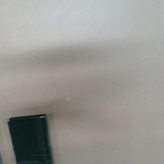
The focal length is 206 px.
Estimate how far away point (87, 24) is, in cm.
32.1
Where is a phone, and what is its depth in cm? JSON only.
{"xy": [32, 153], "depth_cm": 38.9}
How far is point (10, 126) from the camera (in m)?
0.375
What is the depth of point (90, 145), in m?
0.387
